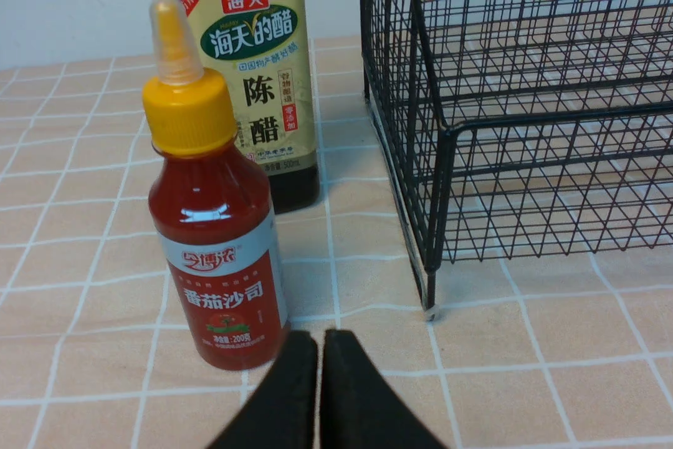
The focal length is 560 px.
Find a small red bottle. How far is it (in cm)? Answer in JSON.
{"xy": [215, 237], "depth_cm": 22.0}
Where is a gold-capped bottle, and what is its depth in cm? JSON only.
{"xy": [268, 93], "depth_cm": 30.8}
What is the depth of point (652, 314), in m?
0.285
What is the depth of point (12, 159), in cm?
43.9
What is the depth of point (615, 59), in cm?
48.2
